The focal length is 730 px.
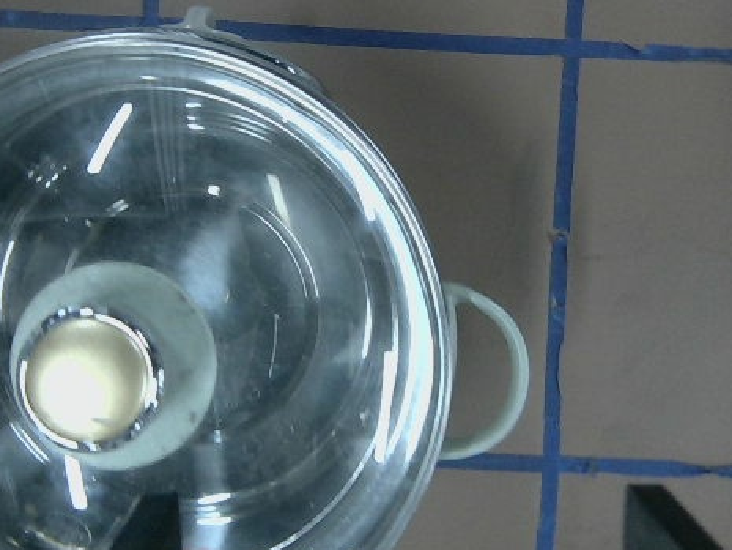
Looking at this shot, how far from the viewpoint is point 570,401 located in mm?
430

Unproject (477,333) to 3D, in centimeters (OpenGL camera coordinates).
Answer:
(6.4, -3.3, -42.5)

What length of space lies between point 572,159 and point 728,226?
0.098 metres

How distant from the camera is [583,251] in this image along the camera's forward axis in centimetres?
42.4

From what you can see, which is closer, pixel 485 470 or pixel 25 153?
pixel 25 153

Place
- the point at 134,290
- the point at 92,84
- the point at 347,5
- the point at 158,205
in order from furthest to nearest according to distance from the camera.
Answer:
the point at 347,5
the point at 158,205
the point at 92,84
the point at 134,290

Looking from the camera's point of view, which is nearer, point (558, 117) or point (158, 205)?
point (158, 205)

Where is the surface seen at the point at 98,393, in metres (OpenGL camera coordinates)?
(-0.082, -0.036, -0.223)

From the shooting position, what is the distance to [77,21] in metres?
0.403

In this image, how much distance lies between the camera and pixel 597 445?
432mm

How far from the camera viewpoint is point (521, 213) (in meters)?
0.421

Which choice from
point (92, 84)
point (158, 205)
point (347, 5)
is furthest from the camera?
point (347, 5)

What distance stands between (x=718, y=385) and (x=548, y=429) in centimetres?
10.2

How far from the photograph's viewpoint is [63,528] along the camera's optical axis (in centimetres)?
31.2

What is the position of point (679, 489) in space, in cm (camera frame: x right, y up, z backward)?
(18.1, -12.4, -43.6)

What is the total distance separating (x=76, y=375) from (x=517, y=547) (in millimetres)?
304

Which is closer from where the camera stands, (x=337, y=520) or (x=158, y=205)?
(x=337, y=520)

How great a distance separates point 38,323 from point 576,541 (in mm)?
336

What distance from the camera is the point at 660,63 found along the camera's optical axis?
41.7 cm

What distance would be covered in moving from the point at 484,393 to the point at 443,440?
14.0 cm

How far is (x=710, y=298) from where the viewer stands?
428 mm

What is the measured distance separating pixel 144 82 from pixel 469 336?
0.231 meters

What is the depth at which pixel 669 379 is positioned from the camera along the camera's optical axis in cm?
43.1
